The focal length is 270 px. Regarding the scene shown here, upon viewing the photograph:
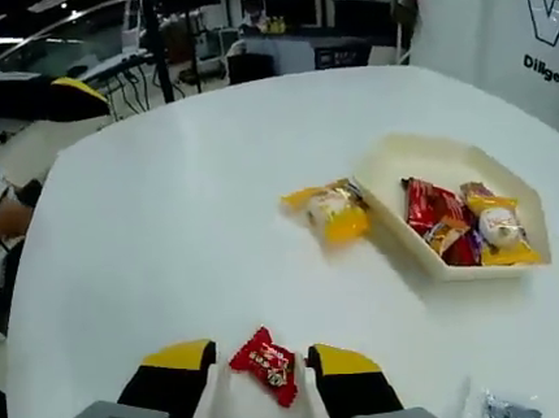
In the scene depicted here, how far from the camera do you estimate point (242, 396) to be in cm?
12.7

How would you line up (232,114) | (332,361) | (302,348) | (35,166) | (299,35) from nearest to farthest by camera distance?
1. (332,361)
2. (302,348)
3. (232,114)
4. (299,35)
5. (35,166)

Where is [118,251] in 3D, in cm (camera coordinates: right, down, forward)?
(-14.5, 3.7, 21.6)

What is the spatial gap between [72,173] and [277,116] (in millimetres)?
351

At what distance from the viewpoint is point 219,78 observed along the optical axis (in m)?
3.779

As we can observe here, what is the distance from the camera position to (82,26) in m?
3.003

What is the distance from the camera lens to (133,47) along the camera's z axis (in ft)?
2.020

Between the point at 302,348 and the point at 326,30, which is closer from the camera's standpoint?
the point at 302,348

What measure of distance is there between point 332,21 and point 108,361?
4.569 metres

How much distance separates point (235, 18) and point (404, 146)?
5.281 m

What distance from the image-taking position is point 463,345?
137 mm

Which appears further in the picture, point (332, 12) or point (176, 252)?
point (332, 12)

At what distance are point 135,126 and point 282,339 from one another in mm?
480

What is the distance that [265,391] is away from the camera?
13.0cm

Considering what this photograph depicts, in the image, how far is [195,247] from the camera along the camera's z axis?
21.8cm

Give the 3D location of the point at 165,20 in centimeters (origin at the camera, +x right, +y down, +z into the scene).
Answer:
(-165.0, -292.0, 319.1)

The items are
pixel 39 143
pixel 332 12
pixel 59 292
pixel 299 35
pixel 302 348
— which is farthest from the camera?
pixel 332 12

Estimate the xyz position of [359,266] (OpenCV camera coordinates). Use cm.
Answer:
(6.0, 4.3, 19.7)

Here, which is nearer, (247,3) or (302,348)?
(302,348)

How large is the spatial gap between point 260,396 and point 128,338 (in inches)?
3.88

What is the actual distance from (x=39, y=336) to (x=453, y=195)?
0.383 metres

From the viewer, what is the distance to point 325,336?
0.156 meters

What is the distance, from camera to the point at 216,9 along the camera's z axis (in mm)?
3924
